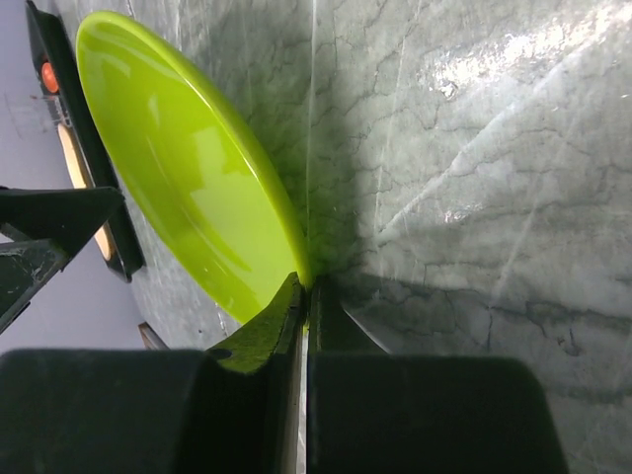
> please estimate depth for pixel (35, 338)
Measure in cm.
65.2 centimetres
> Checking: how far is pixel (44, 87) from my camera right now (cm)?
59.7 centimetres
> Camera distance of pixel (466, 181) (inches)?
3.5 inches
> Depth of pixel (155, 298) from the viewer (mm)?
509 millimetres
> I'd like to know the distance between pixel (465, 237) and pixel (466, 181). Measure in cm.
1.4 centimetres
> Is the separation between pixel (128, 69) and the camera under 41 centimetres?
yes
